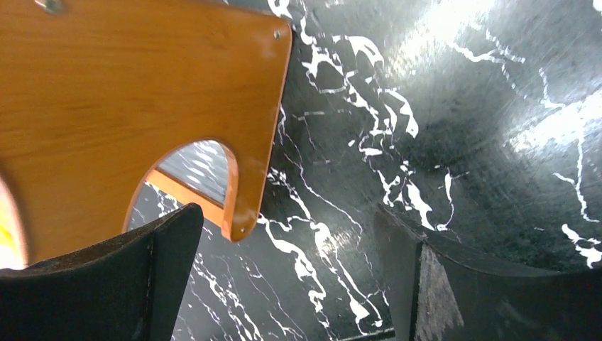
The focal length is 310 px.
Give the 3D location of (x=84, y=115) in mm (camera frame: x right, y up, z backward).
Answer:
(-89, 24, -125)

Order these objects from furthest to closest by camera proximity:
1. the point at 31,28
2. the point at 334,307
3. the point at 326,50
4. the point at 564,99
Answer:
the point at 334,307 > the point at 326,50 > the point at 564,99 > the point at 31,28

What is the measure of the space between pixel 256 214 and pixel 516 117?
0.21m

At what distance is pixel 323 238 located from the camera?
26.7cm

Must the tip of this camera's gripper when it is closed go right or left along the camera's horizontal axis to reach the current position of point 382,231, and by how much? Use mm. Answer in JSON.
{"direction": "right", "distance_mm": 43}

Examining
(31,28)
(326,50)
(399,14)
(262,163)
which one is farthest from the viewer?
(262,163)

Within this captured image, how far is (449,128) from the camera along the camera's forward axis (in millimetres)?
192

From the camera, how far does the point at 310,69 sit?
22.7 centimetres

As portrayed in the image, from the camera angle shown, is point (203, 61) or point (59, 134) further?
point (203, 61)

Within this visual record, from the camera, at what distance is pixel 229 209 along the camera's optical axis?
0.849 ft

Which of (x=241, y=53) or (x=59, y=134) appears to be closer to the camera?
(x=59, y=134)

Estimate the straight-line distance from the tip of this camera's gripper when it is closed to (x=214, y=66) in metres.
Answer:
0.09

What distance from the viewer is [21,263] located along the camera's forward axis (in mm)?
127

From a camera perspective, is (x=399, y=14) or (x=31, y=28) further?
(x=399, y=14)

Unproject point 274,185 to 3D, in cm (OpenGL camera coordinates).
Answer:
(-2.4, -1.1, -27.7)

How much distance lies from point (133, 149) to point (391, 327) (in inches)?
9.43

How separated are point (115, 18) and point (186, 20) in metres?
0.04

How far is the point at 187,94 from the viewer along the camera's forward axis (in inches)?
6.50

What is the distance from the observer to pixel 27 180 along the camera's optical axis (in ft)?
0.38

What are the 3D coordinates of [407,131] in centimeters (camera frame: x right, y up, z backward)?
(7.1, 2.9, -20.6)

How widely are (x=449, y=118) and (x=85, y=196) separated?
20.3 cm

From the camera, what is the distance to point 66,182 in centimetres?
13.0

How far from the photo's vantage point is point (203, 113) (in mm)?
181

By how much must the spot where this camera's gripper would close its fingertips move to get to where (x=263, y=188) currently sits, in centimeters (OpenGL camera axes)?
(-2.7, 0.4, -13.1)

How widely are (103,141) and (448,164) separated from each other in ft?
0.64

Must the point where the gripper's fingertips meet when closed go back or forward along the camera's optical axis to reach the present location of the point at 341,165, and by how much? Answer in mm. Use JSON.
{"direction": "forward", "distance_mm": 89}
